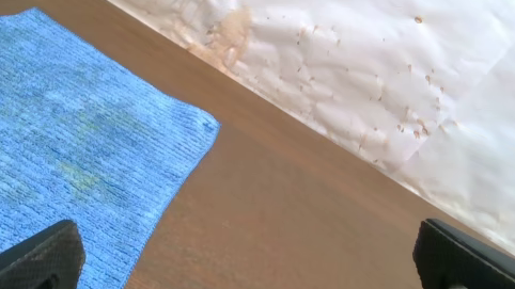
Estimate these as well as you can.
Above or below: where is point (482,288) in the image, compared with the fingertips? Below.
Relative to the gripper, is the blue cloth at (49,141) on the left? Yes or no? Yes.
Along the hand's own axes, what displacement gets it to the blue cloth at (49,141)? 7.3 inches left, 3.4 inches down, 7.3 inches forward.
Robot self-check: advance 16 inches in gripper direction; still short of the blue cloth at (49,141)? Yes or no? No.
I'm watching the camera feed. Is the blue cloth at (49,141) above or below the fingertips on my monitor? Above.
